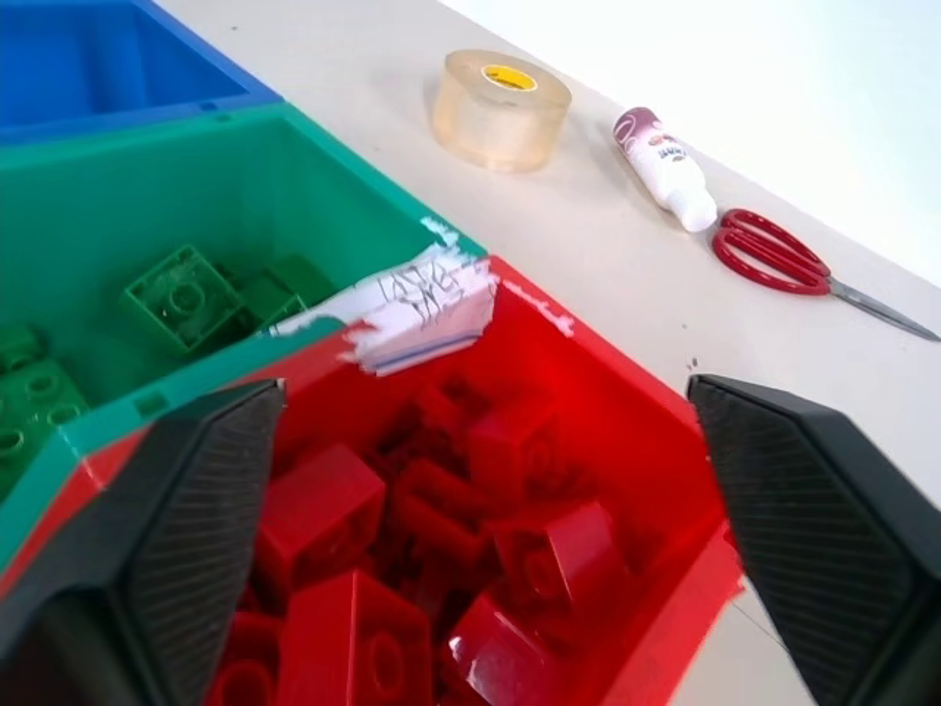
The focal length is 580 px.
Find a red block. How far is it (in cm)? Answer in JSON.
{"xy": [355, 643], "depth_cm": 12.8}
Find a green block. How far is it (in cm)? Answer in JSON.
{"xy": [184, 302], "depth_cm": 22.6}
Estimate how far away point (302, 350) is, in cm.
15.9
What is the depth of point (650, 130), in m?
0.472
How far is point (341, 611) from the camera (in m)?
0.132
